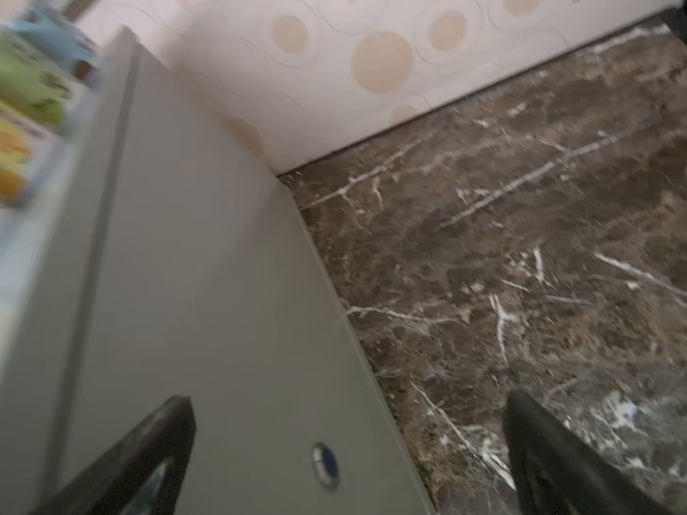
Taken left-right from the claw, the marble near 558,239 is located 24.7cm to the right.
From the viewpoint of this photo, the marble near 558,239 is 36.8cm away.
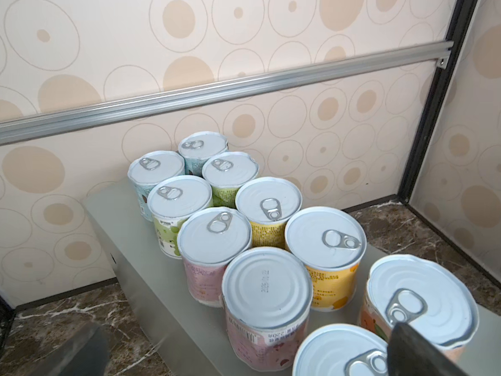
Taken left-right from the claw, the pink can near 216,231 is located 2.6cm to the left.
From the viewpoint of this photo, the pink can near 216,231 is 28.7cm away.
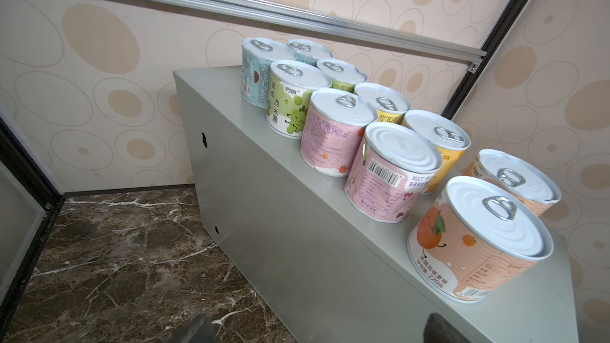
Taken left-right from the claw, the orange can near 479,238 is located 10.8cm to the right.
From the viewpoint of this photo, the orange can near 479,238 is 14.6cm away.
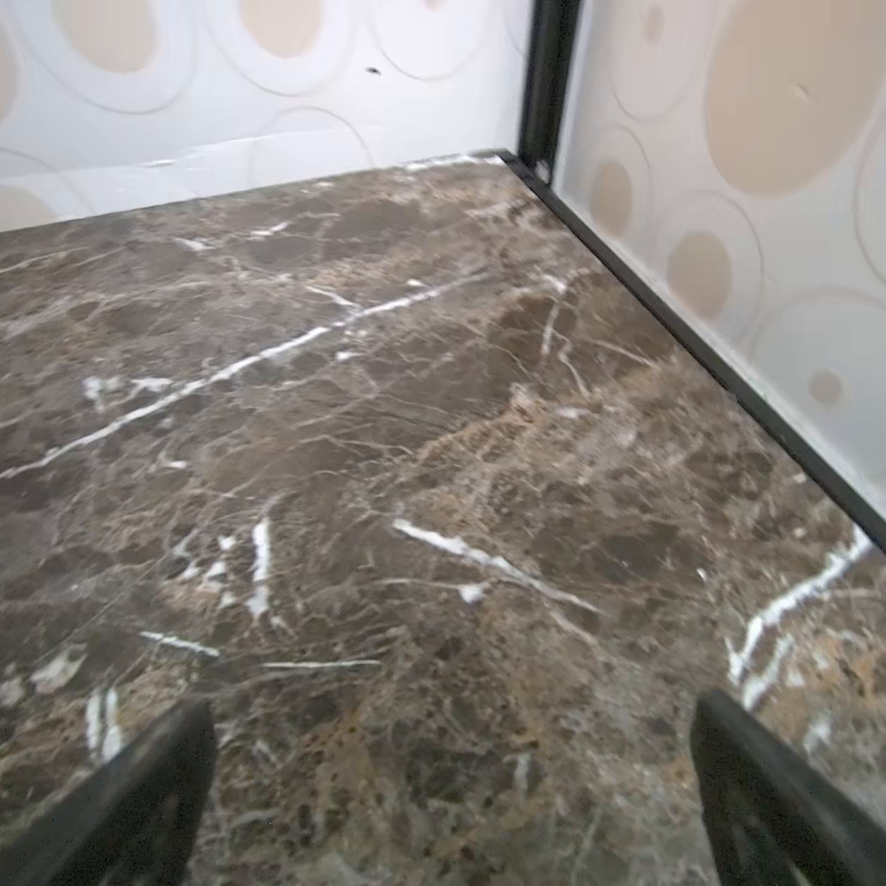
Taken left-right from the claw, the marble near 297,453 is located 6.8cm to the left.
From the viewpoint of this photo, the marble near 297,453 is 22.6cm away.
